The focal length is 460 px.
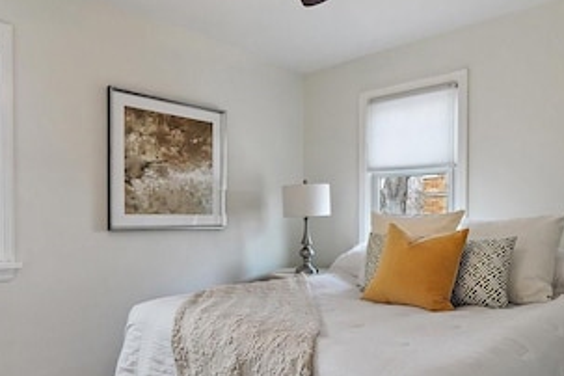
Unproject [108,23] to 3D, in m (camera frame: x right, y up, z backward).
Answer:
(-1.03, 0.97, -2.93)

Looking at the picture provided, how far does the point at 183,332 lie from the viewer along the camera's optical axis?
164 cm

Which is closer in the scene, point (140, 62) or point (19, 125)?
point (19, 125)

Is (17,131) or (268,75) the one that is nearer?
(17,131)

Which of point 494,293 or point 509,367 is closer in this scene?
point 509,367

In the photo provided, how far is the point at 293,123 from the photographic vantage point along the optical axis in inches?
158

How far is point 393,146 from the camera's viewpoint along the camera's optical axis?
340 cm

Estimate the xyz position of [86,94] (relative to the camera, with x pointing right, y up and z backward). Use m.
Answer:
(-1.13, 0.53, -2.80)

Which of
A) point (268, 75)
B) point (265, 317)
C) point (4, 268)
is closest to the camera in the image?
point (265, 317)

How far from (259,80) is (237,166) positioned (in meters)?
0.74

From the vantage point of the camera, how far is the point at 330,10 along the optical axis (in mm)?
2888

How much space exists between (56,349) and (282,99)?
2.48 meters

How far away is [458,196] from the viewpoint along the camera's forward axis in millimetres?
3002

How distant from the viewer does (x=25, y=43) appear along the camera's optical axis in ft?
8.50

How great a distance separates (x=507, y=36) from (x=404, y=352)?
240cm

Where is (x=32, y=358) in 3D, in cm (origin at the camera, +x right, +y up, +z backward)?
(-134, -94, -248)

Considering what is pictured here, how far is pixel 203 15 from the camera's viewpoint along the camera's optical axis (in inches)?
121

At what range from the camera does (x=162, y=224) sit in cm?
306

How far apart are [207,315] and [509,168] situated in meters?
2.12

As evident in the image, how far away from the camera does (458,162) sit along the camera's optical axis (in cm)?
303

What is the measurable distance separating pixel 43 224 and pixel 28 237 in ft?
0.34

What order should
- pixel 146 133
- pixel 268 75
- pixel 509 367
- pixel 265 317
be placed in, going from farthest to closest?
pixel 268 75
pixel 146 133
pixel 265 317
pixel 509 367

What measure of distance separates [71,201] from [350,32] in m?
2.09
